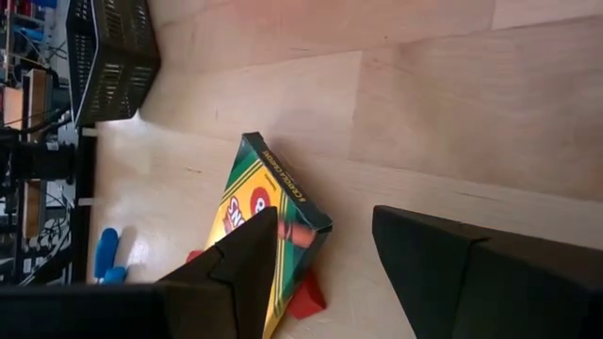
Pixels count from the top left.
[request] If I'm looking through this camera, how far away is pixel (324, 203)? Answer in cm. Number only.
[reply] 13.9
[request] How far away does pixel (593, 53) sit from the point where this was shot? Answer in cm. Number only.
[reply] 7.7
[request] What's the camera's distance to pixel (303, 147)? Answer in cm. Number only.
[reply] 14.9
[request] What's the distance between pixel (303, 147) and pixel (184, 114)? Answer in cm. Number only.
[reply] 13.9
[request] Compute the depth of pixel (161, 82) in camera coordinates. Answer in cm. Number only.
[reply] 28.0
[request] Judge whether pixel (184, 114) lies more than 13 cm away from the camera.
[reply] yep
